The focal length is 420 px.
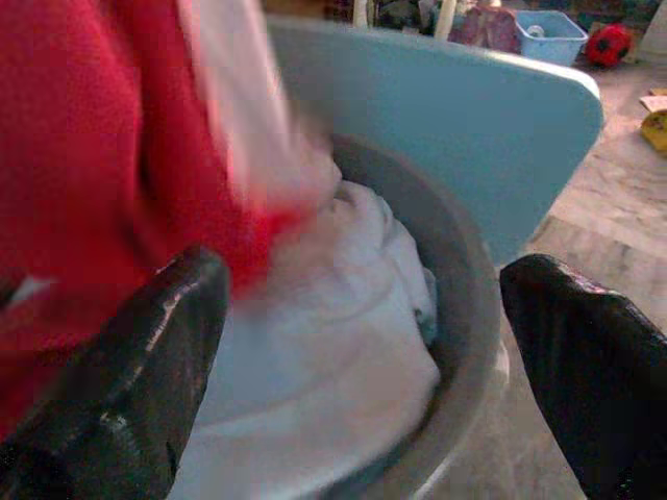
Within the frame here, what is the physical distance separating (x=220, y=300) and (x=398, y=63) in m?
0.31

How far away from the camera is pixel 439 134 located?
1.166 ft

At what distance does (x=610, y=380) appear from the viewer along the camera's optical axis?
6.6 cm

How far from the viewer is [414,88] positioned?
345 millimetres

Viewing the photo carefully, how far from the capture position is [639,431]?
6.1cm

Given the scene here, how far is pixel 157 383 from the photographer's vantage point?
2.53 inches

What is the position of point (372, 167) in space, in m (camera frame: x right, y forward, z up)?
(0.031, 0.338, 0.062)

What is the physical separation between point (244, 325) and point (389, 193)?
0.16 meters

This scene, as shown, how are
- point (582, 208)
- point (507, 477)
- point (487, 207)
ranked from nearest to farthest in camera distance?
point (487, 207) → point (507, 477) → point (582, 208)

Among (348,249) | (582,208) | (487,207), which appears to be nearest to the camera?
(348,249)

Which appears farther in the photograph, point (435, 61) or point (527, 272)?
point (435, 61)

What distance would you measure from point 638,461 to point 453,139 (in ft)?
1.05

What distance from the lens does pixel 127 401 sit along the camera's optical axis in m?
0.06

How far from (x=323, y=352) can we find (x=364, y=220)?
120 mm

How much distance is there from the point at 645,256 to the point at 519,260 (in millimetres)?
1145

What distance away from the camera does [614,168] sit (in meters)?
1.22

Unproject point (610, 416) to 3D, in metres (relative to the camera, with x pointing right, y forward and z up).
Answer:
(0.044, 0.066, -0.028)

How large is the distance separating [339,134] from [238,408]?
252 millimetres

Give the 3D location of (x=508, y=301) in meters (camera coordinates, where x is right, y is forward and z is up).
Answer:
(0.042, 0.100, -0.014)

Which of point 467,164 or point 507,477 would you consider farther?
point 507,477

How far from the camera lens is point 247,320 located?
22.5 cm

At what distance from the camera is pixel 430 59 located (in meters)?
0.33

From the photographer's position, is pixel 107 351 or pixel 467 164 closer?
pixel 107 351
